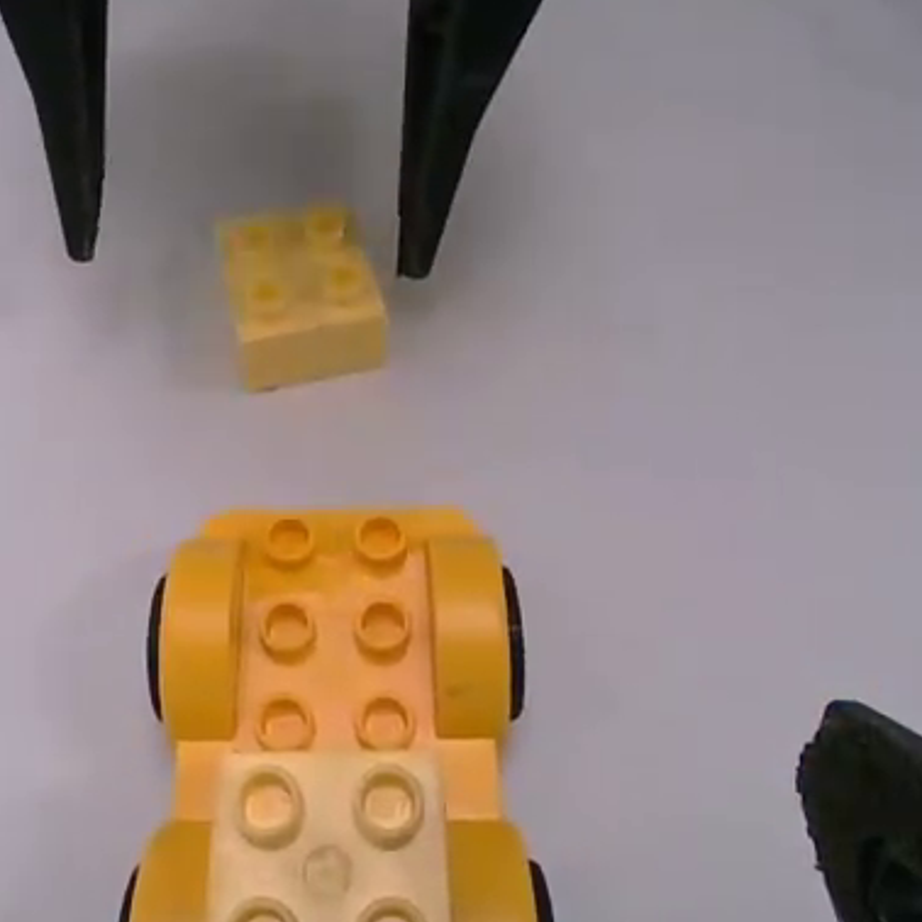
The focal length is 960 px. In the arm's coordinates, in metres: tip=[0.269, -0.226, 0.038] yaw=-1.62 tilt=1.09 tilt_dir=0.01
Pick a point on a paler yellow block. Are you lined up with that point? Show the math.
Paler yellow block: at (328, 869)
Spot straight below the gripper: (364, 838)
Error right in the image ≈ -0.005 m
Error up in the image ≈ -0.003 m
Image right, in the arm's axes = (cos(yaw), sin(yaw)) = (cos(-1.62), sin(-1.62)) = (-0.049, -0.999)
Image up, in the arm's axes = (-sin(yaw), cos(yaw)) = (0.999, -0.049)
Move = error right × image right + error up × image up = -0.005 × (-0.049, -0.999) + (-0.003) × (0.999, -0.049) = (-0.003, 0.005) m
New position = tip + move = (0.269, -0.226) + (-0.003, 0.005) = (0.266, -0.221) m
Length of the move = √((-0.003)² + 0.005²) = 0.006 m
Lined up (within 0.02 m)? 0.006 < 0.02, so yes
